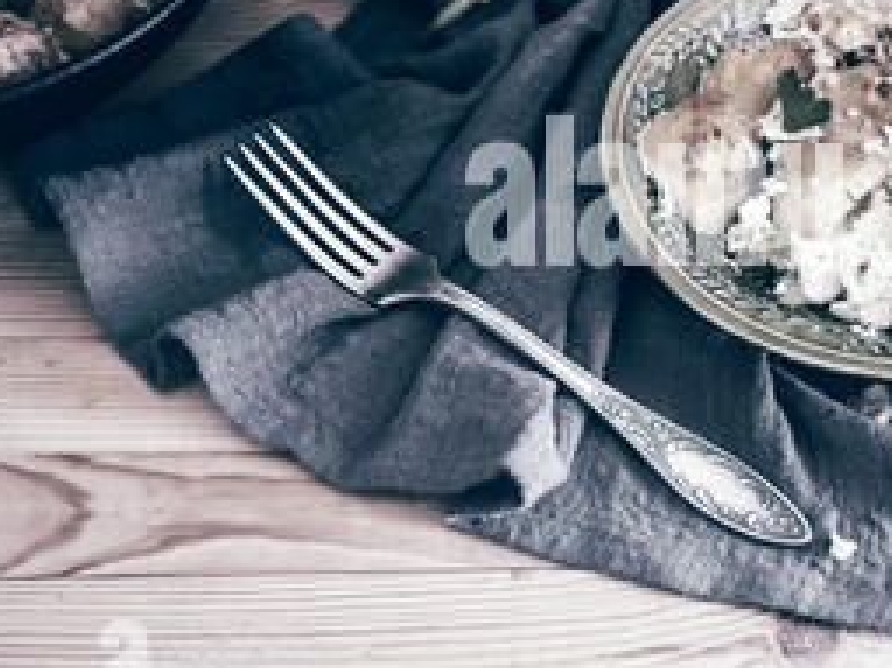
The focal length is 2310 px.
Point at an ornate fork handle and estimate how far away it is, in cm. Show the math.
Pixel: (655, 438)
Opposite edges: (439, 288), (802, 543)
Size in pixels = √((802 - 439)² + (543 - 288)²) = 444 px
Actual size ≈ 12.7 cm
Distance = focal length × actual size / size in pixels = 2310 × 12.7 / 444 = 66.1 cm
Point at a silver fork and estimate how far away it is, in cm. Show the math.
Pixel: (421, 281)
Opposite edges: (232, 155), (806, 540)
Size in pixels = √((806 - 232)² + (540 - 155)²) = 691 px
Actual size ≈ 21.0 cm
Distance = focal length × actual size / size in pixels = 2310 × 21.0 / 691 = 70.2 cm
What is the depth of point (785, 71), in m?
0.719
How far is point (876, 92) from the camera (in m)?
0.707
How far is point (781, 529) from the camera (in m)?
0.651
